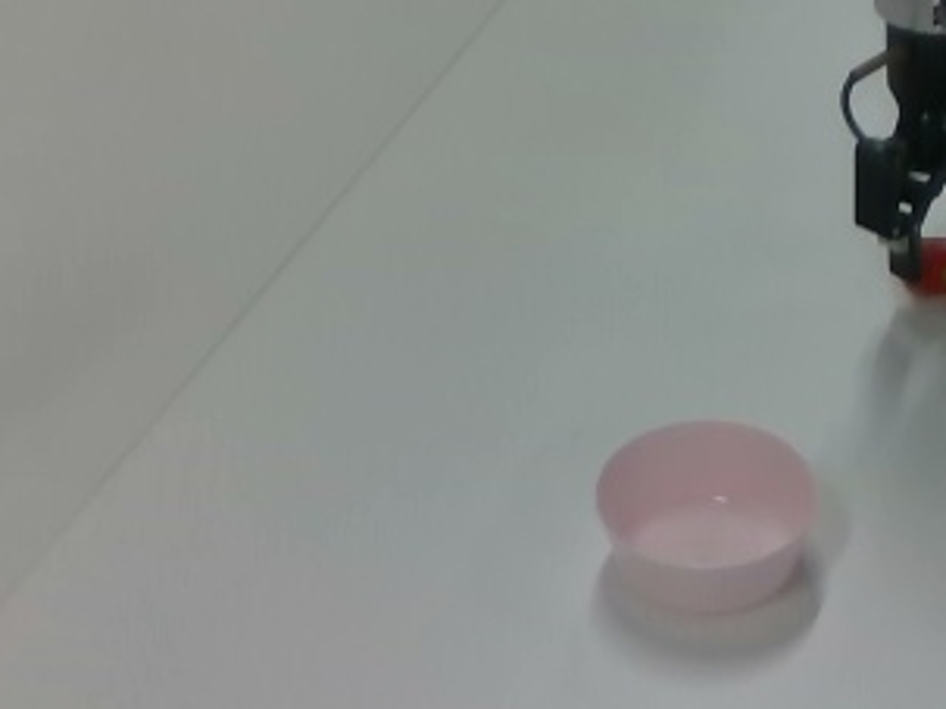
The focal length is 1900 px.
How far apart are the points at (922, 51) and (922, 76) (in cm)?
1.6
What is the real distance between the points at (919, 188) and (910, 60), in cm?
8.3
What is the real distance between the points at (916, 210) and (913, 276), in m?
0.049
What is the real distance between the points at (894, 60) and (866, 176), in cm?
6.9
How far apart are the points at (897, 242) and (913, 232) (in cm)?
1.3
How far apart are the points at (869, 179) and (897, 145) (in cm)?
2.6
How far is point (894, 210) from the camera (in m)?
1.121
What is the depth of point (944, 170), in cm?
113.0
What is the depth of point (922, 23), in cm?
106.8
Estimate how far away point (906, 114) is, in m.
1.117
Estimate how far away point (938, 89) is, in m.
1.094
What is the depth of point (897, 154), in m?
1.102
